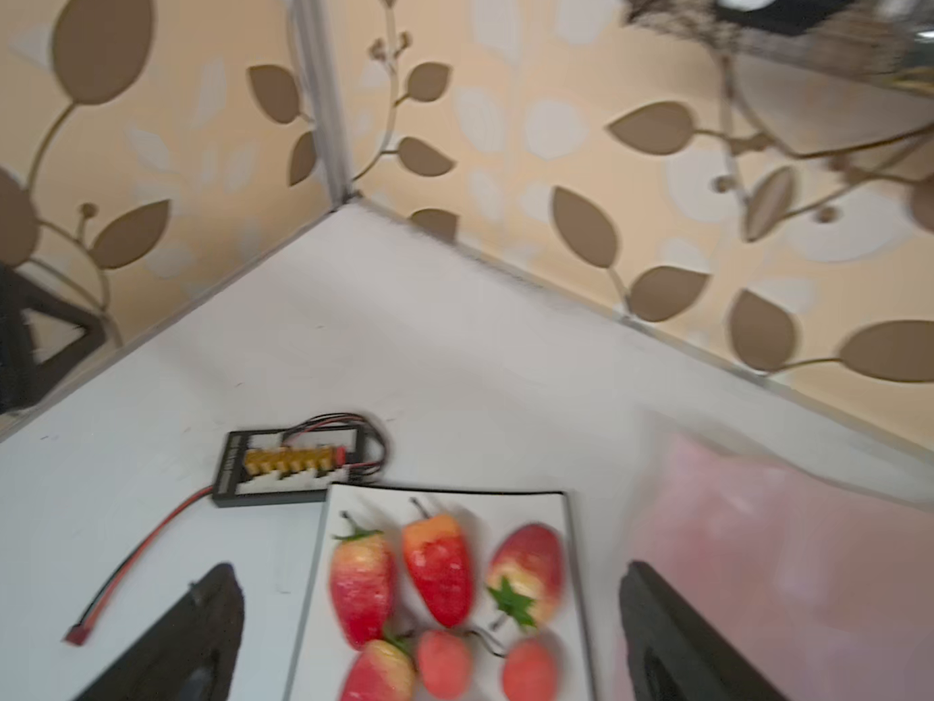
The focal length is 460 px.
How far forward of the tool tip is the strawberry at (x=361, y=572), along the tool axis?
0.175 metres
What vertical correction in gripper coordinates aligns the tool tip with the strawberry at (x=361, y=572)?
down by 0.232 metres
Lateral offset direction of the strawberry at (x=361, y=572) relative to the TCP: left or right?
left
